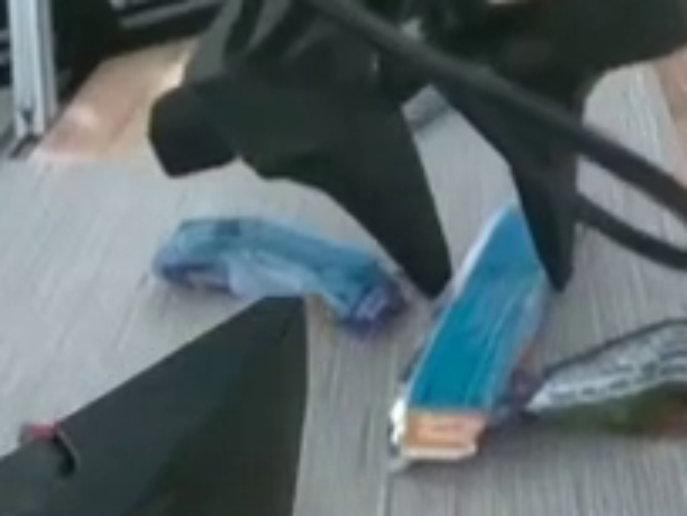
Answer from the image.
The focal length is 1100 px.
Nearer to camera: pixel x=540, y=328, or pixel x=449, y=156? Pixel x=540, y=328
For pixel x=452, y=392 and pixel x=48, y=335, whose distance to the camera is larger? Pixel x=48, y=335
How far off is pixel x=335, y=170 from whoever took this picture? Roughly 35.3 cm
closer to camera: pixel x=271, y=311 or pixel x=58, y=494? Pixel x=58, y=494
